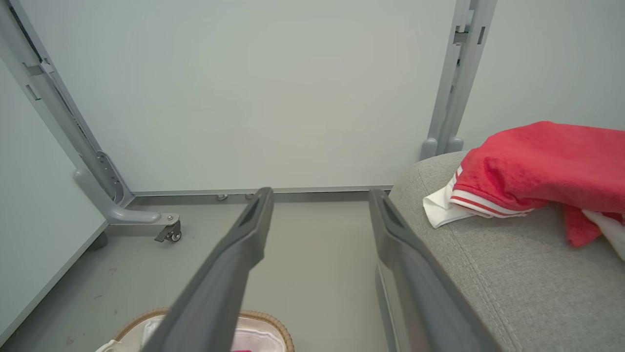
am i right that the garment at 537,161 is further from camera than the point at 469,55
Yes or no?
No.
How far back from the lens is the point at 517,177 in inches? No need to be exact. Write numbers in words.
Eight inches.
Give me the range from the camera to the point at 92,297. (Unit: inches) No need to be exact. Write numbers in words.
Twenty-three inches.
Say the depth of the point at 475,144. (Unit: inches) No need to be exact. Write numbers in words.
Twenty-six inches.
